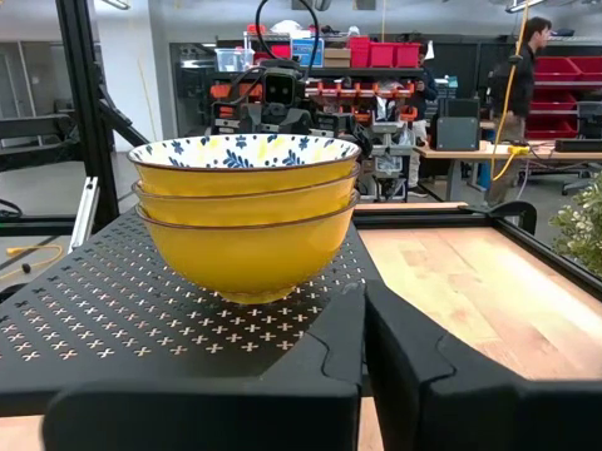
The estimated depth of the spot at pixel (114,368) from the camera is 179 mm.
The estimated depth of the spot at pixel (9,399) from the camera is 165 mm.
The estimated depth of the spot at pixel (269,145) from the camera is 281 mm.
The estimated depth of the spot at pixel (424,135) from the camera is 3133 mm.
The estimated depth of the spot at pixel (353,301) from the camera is 88 mm.
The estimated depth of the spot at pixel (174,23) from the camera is 4501 mm.
